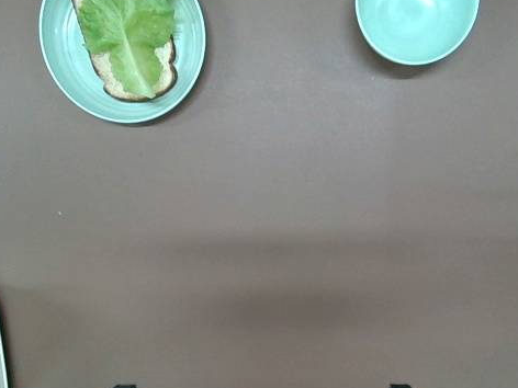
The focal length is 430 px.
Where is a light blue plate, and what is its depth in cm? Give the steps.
Position in the image: (415, 10)
Edge pixels: (357, 15), (476, 15)
Size in the image = 476 - 357 = 119 px
True size ≈ 13.5 cm
Depth = focal length × true size / size in the image = 430 × 13.5 / 119 = 48.8 cm
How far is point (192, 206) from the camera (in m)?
0.57
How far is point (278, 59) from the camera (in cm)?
53.0
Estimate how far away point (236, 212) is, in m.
0.56
